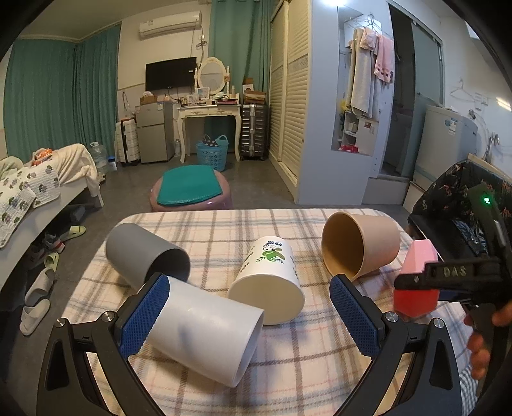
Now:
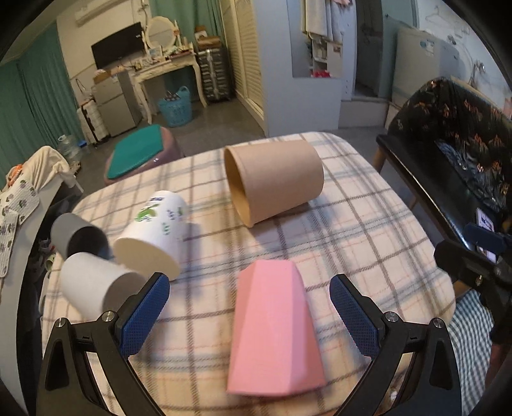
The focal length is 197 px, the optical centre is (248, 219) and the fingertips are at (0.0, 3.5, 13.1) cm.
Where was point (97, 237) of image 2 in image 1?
[182, 264]
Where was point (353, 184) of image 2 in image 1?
[404, 256]
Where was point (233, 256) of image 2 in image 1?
[331, 306]
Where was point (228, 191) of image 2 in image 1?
[316, 250]
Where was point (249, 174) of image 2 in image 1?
[367, 241]
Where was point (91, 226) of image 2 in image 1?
[179, 249]
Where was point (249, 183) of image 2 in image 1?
[367, 248]
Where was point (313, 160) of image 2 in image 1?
[397, 235]
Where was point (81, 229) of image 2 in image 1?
[169, 250]
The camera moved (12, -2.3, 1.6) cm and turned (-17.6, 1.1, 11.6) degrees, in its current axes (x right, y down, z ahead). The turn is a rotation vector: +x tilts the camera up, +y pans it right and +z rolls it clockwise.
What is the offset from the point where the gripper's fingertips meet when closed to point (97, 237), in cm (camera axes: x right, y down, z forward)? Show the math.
In image 1: (182, 264)
Lens distortion: too large to triangulate
Depth by eye: about 19.9 cm
Right of the camera: about -19.5 cm
Down from the camera: about 2.3 cm
Offset = (right, down, depth) - fingertips = (-19.5, 2.3, 19.9) - (0.0, 3.5, 13.1) = (-19.5, -1.2, 6.8) cm
Between the fingers? no
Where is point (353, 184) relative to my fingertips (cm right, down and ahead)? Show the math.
In image 1: (404, 256)
Lens distortion: too large to triangulate
Depth by eye: about 24.7 cm
Right of the camera: about 14.8 cm
Down from the camera: about -5.0 cm
Offset = (right, down, depth) - fingertips = (14.8, -5.0, 24.7) - (0.0, 3.5, 13.1) = (14.8, -8.5, 11.6) cm
Between the fingers? no
